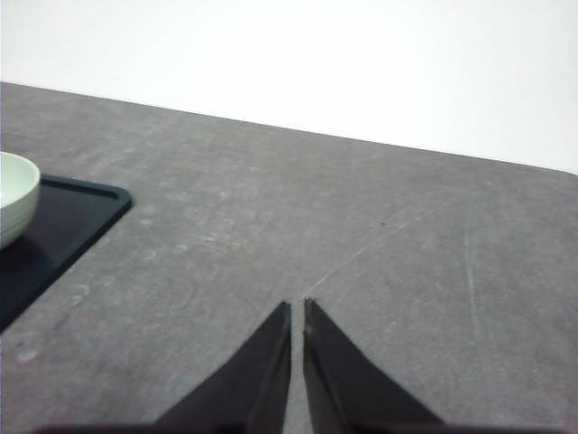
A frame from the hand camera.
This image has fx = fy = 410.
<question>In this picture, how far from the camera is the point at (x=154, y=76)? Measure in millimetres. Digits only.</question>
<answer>698</answer>
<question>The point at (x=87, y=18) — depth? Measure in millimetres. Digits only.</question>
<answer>663</answer>
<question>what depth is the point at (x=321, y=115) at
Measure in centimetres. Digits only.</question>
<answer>70.3</answer>
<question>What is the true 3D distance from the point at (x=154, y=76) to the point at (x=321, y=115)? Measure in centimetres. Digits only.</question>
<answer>29.2</answer>
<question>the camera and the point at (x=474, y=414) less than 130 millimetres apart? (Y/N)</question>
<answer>N</answer>
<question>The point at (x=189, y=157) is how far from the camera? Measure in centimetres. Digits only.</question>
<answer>55.3</answer>
